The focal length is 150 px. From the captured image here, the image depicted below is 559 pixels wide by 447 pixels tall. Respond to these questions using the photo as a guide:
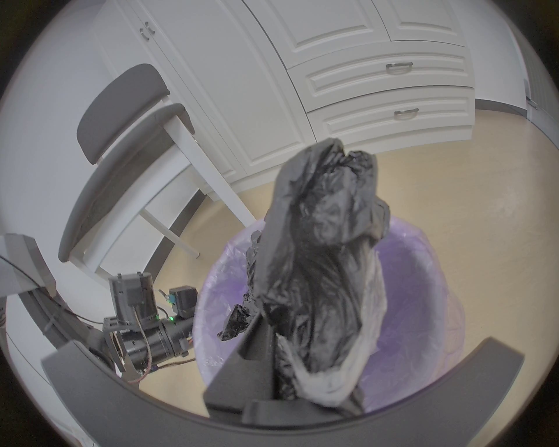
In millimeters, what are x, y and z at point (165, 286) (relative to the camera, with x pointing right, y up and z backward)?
(-603, -333, -644)

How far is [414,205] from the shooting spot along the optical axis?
1.133 feet

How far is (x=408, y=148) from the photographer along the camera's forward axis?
0.501 m

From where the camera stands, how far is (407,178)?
41.4 centimetres

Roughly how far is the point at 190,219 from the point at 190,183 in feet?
1.014

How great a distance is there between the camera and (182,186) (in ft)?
3.376

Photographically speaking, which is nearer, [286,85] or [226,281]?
[226,281]

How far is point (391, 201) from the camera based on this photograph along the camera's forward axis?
15.59 inches

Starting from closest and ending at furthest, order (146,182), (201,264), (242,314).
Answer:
(242,314) → (146,182) → (201,264)

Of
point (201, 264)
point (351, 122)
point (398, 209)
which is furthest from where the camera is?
point (201, 264)

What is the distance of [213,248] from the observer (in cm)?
66.3

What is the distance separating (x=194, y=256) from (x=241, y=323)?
688mm

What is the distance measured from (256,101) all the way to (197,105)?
28.7 cm

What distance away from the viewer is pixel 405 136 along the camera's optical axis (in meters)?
0.476

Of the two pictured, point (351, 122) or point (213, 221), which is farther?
point (213, 221)

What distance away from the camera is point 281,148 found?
0.657 metres

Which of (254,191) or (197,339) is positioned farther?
(254,191)

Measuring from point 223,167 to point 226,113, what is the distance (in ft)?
0.974

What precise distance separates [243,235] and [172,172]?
14.7 cm

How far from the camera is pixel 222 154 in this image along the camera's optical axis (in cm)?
72.3

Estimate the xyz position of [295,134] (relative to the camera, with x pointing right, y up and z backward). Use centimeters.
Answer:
(6.7, 38.5, -59.2)

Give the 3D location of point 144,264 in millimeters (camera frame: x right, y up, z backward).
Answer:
(-817, -245, -707)

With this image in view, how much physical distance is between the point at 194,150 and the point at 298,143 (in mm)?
542
